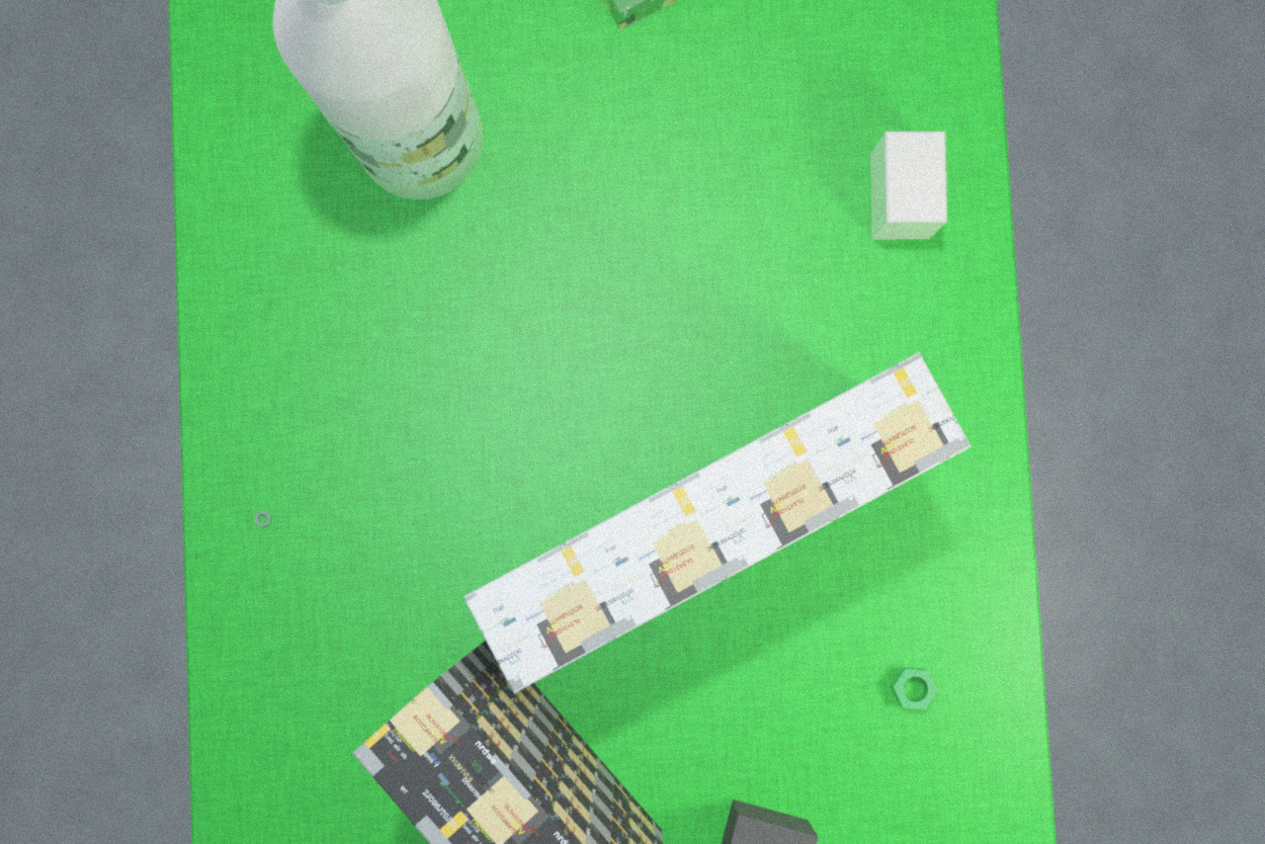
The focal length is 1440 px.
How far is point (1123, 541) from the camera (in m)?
1.831
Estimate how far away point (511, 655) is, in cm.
77.5
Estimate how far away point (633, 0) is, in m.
0.968
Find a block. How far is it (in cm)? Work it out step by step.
Pixel: (908, 185)
Edge pixels: (908, 131), (908, 238)
Apparent span = 238 - 131 = 107 px
Physical span ~ 7.1 cm
Distance = focal length * physical span / apparent span = 1440 * 7.1 / 107 = 95.6 cm
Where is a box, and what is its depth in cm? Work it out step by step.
Pixel: (716, 522)
Edge pixels: (489, 644), (944, 399)
Apparent span = sqrt((944 - 489)**2 + (644 - 399)**2) = 517 px
Physical span ~ 28.0 cm
Distance = focal length * physical span / apparent span = 1440 * 28.0 / 517 = 78.0 cm
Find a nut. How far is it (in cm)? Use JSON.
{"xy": [925, 695], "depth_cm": 96.0}
